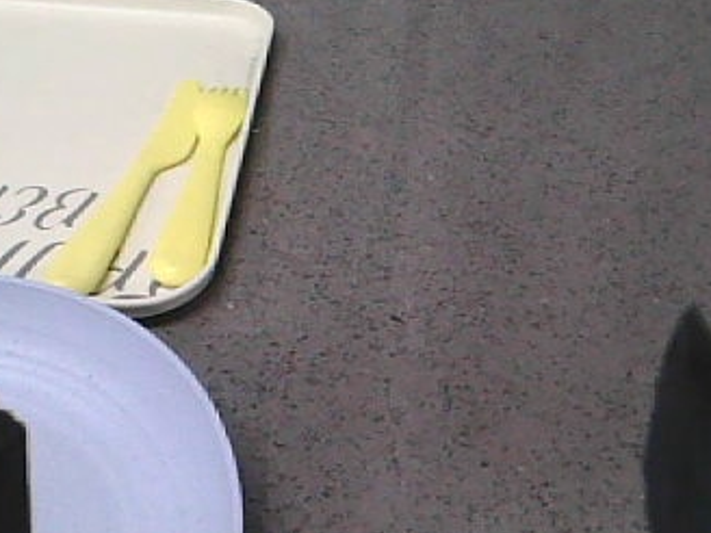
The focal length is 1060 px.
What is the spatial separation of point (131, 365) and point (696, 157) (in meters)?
0.299

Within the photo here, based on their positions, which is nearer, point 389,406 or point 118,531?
point 118,531

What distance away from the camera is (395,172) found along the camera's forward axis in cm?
49.7

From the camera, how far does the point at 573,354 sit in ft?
1.357

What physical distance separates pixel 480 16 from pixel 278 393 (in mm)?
319

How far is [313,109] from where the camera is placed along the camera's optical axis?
53.6 centimetres

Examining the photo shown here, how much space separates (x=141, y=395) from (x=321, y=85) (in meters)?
0.244

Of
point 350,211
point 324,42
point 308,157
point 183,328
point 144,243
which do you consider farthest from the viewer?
point 324,42

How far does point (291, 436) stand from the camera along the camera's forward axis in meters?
0.375

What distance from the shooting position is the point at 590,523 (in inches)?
14.01

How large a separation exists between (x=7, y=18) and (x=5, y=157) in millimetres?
138

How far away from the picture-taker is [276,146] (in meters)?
0.509

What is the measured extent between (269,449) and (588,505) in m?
0.106

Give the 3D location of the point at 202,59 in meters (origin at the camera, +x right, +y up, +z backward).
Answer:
(-0.082, 0.111, -0.562)

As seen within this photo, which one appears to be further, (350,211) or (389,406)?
(350,211)

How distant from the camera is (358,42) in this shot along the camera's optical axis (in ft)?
1.943

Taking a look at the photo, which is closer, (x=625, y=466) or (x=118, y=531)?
(x=118, y=531)

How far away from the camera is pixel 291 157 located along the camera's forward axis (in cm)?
50.2

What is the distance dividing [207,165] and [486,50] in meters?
0.194

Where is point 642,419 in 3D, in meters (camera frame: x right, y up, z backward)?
(0.101, -0.053, -0.391)

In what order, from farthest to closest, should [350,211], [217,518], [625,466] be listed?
[350,211]
[625,466]
[217,518]

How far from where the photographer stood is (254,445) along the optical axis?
371 millimetres

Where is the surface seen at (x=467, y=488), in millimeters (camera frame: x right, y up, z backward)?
(36, -72, -363)
